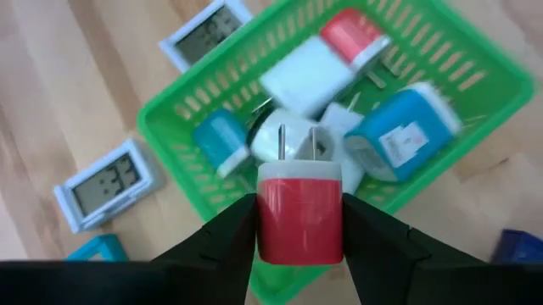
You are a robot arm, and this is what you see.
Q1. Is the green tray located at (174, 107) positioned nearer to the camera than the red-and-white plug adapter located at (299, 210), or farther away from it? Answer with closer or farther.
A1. farther

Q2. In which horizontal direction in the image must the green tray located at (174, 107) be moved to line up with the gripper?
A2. right

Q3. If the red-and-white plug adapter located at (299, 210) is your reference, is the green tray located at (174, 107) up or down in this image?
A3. up

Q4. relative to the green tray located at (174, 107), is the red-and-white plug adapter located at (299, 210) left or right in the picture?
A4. right

